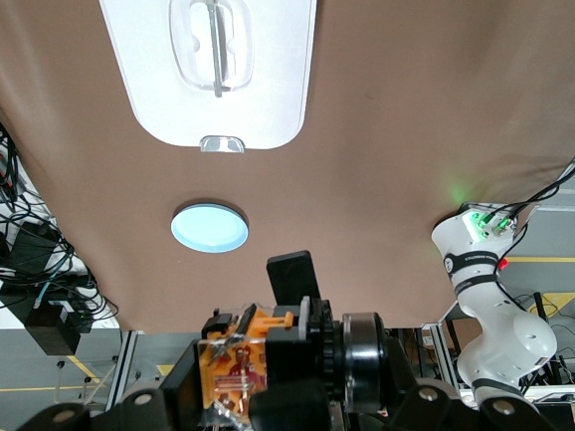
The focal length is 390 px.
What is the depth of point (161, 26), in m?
0.45
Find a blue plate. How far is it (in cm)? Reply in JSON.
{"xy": [210, 226], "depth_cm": 95.9}
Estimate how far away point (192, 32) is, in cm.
45.4
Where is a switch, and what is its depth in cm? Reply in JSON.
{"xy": [240, 359], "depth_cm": 13.1}
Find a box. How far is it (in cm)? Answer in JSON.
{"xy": [210, 51], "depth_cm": 47.4}
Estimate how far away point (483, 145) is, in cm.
83.0
